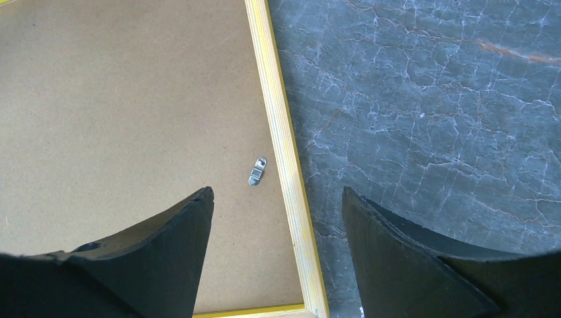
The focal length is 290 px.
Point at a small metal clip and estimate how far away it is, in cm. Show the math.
Location: (256, 175)
Endpoints: (251, 184), (264, 158)
Apparent size = √((264 − 251)² + (184 − 158)²) = 29 px
Real size ≈ 2.3 cm
Depth = focal length × real size / apparent size = 290 × 2.3 / 29 = 23.0 cm
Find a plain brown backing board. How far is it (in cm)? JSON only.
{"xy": [135, 126], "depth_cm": 24.4}
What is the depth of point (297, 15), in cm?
22.8
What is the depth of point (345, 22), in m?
0.222
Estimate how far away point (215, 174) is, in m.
0.233
